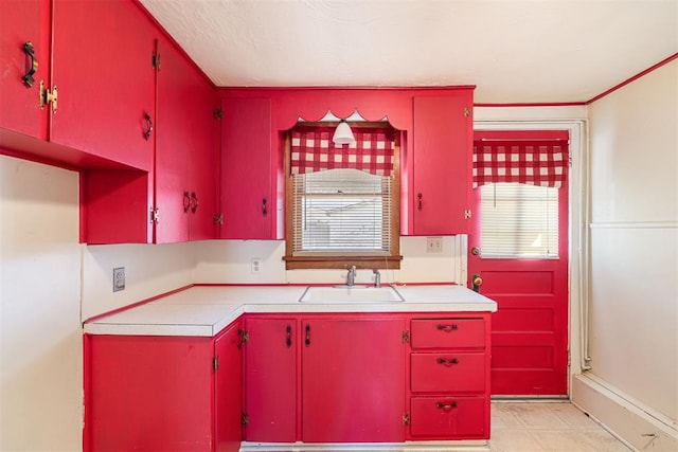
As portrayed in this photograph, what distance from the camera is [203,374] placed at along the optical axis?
1570 mm

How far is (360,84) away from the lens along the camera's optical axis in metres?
2.28

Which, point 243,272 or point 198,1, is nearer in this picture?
point 198,1

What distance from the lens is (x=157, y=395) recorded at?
157 cm

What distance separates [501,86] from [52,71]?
2394mm

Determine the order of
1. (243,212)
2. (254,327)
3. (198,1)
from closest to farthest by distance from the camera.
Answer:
(198,1) → (254,327) → (243,212)

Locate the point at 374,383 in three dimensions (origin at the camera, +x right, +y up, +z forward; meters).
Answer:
(0.21, -0.92, 2.00)

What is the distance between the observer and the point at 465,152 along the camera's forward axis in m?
2.31

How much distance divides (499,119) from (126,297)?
2.79m

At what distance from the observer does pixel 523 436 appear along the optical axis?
2.23m

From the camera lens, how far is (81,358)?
156 centimetres

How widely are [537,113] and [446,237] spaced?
1190mm

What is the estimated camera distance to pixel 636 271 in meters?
2.17

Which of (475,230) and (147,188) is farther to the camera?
(475,230)

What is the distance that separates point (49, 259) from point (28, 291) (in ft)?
0.47

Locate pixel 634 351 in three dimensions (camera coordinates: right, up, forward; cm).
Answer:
(188, -80, 219)

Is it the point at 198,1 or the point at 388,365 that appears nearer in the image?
the point at 198,1

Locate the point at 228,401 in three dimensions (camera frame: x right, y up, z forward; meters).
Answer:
(-0.57, -0.90, 1.76)

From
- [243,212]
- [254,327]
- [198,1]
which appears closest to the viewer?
[198,1]

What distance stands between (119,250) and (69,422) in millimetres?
789

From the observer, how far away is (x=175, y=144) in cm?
182

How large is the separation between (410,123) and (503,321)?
5.52 ft

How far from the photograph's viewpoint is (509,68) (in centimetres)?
207
